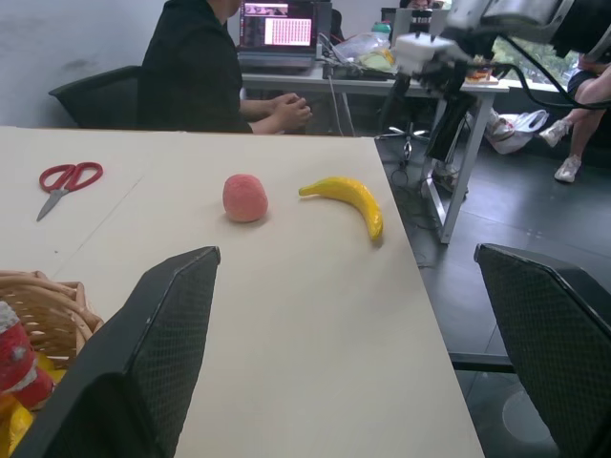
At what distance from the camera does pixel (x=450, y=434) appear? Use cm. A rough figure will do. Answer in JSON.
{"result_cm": 28}
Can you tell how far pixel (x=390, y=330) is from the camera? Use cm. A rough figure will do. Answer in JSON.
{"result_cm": 36}
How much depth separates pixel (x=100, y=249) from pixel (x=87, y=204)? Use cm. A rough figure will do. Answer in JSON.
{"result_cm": 9}
